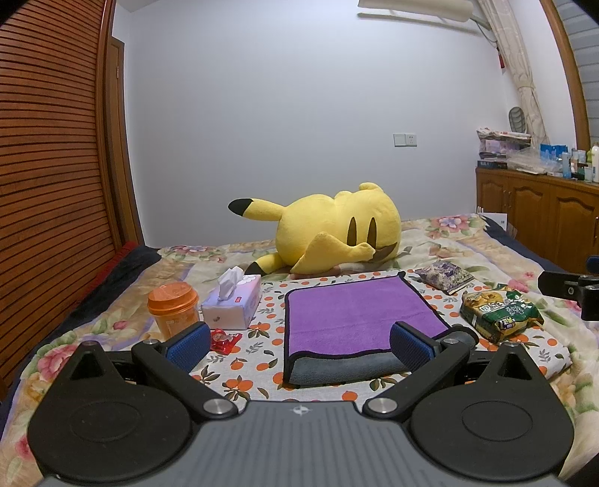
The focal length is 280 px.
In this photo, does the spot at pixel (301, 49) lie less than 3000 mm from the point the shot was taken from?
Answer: Yes.
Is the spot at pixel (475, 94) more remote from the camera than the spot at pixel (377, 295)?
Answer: Yes.
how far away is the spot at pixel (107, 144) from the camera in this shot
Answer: Roughly 777 mm.
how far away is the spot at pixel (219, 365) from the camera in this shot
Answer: Roughly 425 mm.
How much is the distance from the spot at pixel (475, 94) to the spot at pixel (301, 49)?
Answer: Roughly 1357 mm.
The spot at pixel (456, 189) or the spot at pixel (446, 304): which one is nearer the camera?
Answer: The spot at pixel (446, 304).
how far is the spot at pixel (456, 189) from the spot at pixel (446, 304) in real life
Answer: Roughly 1667 mm.
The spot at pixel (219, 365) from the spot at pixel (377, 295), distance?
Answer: Roughly 371 mm.
